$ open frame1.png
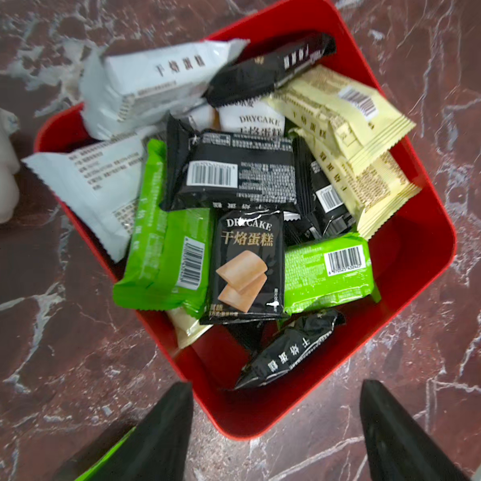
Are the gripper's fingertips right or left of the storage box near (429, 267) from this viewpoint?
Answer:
left
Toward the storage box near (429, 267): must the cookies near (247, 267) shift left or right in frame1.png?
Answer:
right
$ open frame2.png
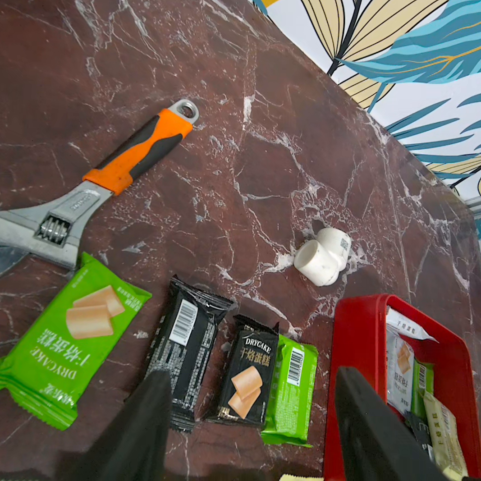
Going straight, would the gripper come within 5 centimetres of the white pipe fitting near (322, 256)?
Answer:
no
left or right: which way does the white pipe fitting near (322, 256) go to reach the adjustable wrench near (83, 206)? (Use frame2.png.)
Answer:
left
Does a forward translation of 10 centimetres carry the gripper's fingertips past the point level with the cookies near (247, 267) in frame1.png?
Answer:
yes
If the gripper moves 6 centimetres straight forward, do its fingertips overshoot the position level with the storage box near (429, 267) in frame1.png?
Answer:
no
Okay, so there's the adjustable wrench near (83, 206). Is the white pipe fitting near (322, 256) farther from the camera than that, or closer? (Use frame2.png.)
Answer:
farther
